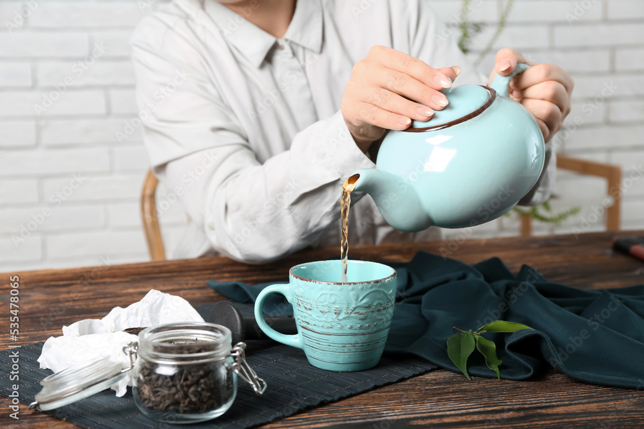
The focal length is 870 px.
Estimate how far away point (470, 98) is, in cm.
79.5
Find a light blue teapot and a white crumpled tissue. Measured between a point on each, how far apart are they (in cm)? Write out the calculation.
Light blue teapot: at (457, 161), depth ≈ 77.1 cm
White crumpled tissue: at (113, 334), depth ≈ 76.5 cm
Difference across the image ≈ 34.0 cm
Depth difference = 77.1 − 76.5 = 0.6 cm
Total distance = √(difference across the image² + depth difference²) = √(34.0² + 0.6²) = 34.0 cm
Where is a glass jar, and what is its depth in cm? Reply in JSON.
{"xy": [164, 374], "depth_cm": 67.7}
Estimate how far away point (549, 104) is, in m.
0.947
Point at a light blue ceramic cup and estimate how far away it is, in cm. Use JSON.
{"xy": [337, 312], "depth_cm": 76.2}
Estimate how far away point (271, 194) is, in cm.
108.7
